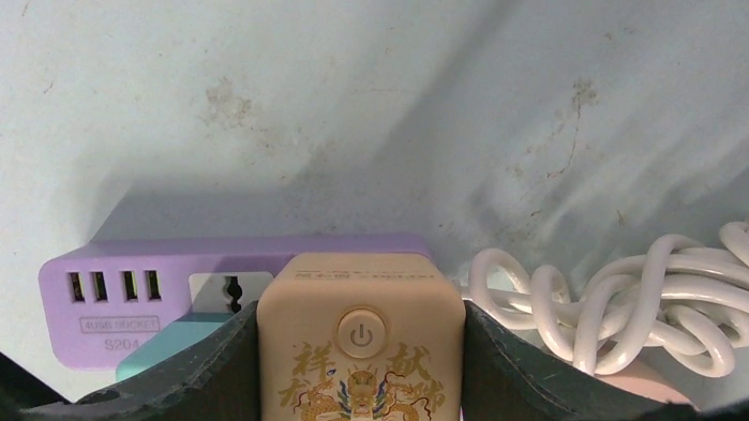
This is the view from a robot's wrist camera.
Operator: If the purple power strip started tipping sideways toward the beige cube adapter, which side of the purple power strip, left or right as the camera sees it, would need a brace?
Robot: Right
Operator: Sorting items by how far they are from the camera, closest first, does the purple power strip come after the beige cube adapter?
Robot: Yes
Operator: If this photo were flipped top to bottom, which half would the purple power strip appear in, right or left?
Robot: Left
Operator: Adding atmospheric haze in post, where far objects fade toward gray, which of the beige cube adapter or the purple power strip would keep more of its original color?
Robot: The beige cube adapter
